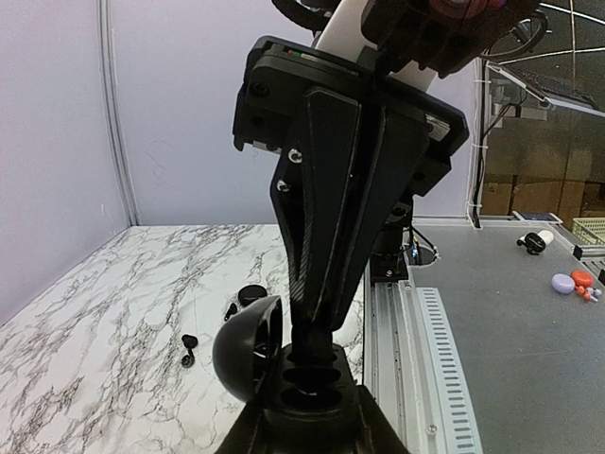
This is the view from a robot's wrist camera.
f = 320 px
Q1. Would the spot at (231, 113) be more than 30 centimetres from the camera in this shot? Return a boolean.
A1. true

Q2. Is the spot at (399, 417) or the spot at (45, 291) the nearer one?
A2. the spot at (399, 417)

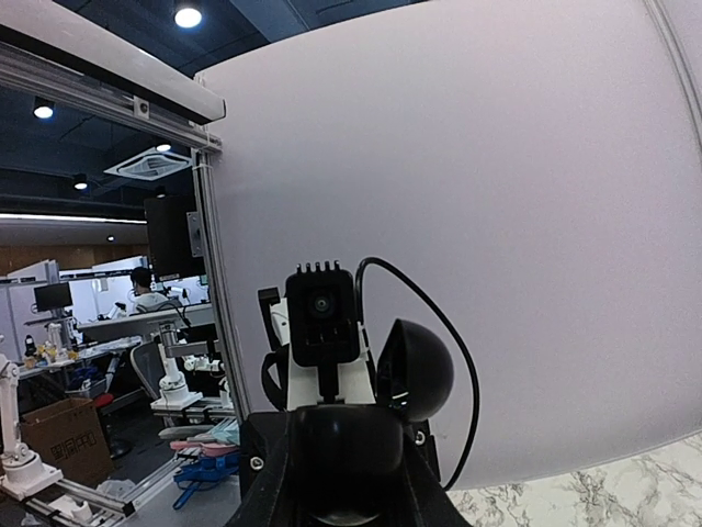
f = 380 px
Q3. Would the spot at (105, 37) be more than 60 centimetres from the camera in this shot? Return a boolean.
A3. false

Q4. Is the spot at (41, 281) or the spot at (261, 143) the nearer one?
A4. the spot at (261, 143)

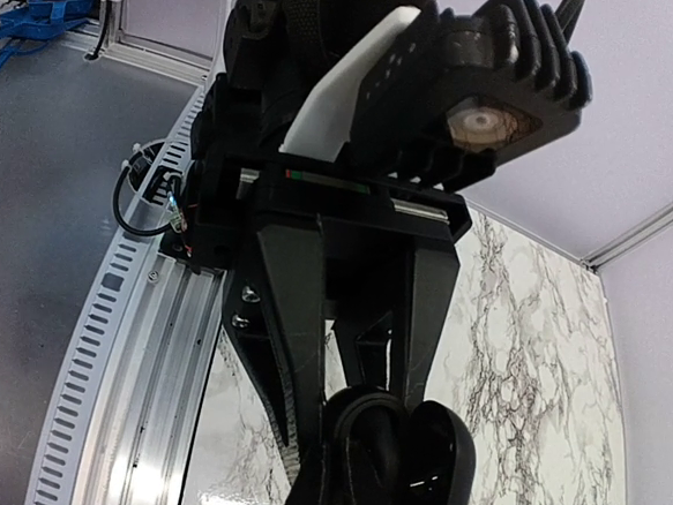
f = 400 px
Q5. Would the spot at (248, 156) be more than 9 centimetres from the camera in this shot? Return a boolean.
A5. true

Q6. Is the spot at (336, 246) or the spot at (158, 87) the nearer one?
A6. the spot at (336, 246)

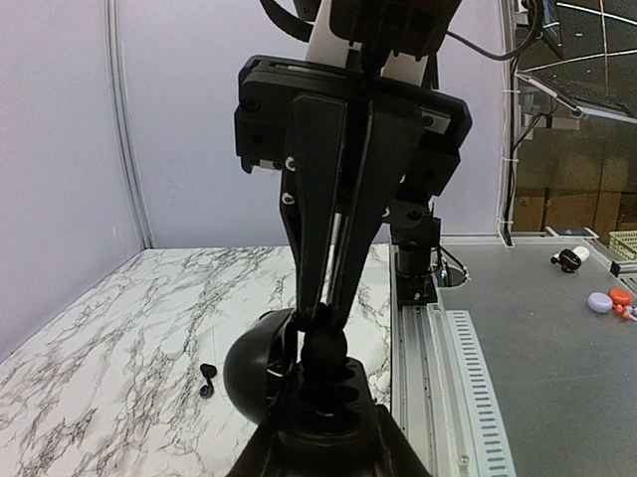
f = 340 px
Q7. Would the spot at (233, 237) be more than 120 centimetres from the camera in this shot? Return a boolean.
A7. false

Q8. Is the spot at (335, 282) or the spot at (353, 332) the nearer one?
A8. the spot at (335, 282)

